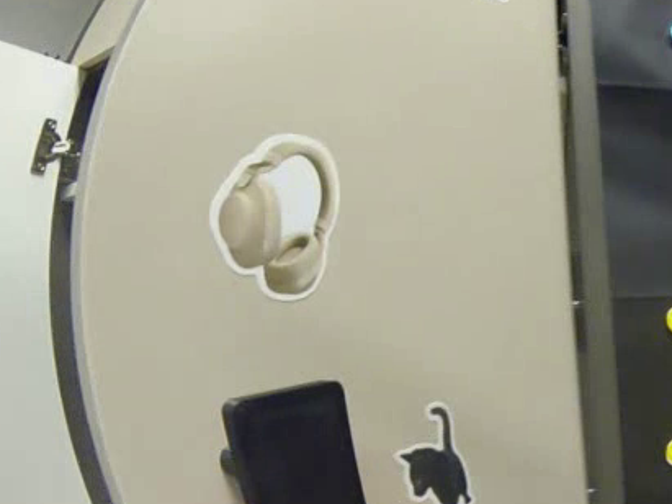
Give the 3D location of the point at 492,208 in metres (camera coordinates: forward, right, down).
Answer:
(0.230, 0.070, -0.023)

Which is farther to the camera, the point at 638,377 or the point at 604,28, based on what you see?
the point at 604,28

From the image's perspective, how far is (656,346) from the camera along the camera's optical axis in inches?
25.48

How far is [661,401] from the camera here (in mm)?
631

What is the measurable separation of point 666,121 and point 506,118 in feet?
2.104

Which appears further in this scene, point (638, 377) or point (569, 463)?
point (638, 377)

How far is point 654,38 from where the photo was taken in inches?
28.66

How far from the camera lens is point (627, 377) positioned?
0.655m

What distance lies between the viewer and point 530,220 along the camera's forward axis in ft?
0.820

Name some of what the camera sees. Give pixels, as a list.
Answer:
- black cat (439, 472)

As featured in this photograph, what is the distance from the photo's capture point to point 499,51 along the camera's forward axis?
0.247 meters

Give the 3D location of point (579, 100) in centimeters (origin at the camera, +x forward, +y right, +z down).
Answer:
(28.3, 13.5, -10.9)

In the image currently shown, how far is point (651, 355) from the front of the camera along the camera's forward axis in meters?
0.648

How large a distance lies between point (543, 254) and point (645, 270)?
1.773 ft

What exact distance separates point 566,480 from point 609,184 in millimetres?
613

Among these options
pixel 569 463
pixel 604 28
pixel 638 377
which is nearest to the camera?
pixel 569 463

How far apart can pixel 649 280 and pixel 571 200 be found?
514 millimetres

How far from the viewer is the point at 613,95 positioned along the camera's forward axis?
2.397 feet
